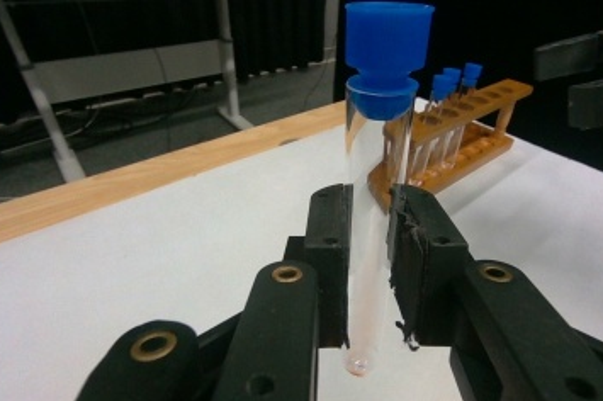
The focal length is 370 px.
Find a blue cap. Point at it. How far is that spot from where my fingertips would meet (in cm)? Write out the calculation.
Where the fingertips would meet: pixel (366, 229), depth ≈ 11.4 cm
Blue cap: pixel (388, 24), depth ≈ 5.8 cm
Ahead = object depth - fingertip depth = 5.8 - 11.4 = -5.6 cm
Right of the fingertips ≈ -0.1 cm
Down from the fingertips ≈ -3.6 cm
Straight-line distance = √(ahead² + right² + down²) = √((-5.6)² + (-0.1)² + (-3.6)²) = 6.7 cm
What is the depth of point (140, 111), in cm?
193.0
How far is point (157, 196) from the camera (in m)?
0.371
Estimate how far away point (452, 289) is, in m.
0.075
